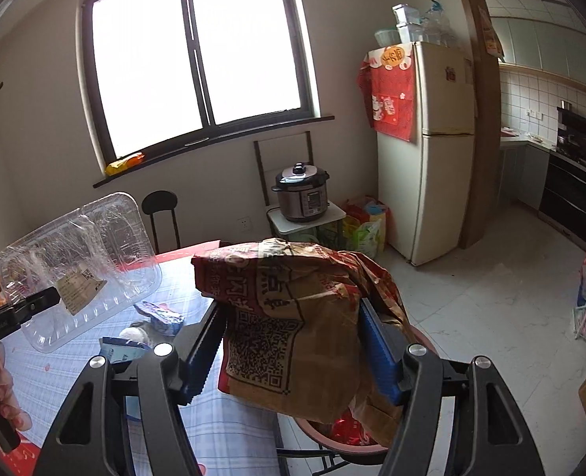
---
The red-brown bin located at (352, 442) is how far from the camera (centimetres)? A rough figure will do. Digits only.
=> 31
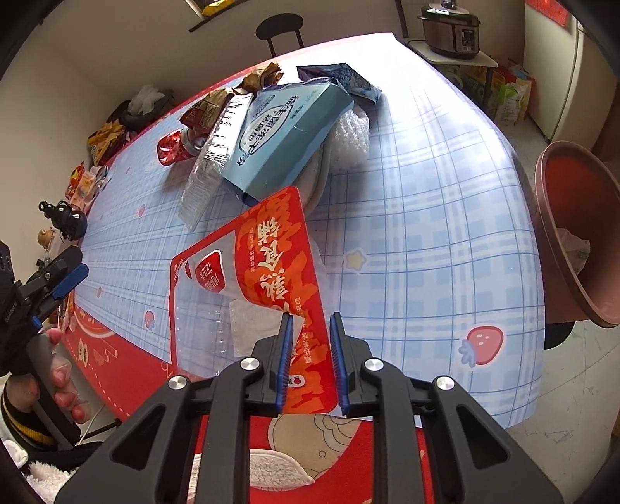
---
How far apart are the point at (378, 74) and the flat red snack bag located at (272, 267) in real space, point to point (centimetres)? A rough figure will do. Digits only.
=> 34
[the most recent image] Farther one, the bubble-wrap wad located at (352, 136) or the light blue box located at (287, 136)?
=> bubble-wrap wad
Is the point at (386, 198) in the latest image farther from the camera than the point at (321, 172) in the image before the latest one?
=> No.
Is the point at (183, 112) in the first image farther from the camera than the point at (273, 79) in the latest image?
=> Yes.
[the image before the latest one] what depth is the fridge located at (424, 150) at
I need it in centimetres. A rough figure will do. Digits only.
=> 109
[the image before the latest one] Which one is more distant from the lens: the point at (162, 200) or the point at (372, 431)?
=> point at (162, 200)
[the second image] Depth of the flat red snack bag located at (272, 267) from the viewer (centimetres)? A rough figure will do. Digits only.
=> 13
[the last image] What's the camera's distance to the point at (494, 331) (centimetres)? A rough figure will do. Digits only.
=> 11
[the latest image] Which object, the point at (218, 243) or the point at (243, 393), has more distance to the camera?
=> point at (218, 243)
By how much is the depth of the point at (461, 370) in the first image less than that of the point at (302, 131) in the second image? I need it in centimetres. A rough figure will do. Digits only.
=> 9
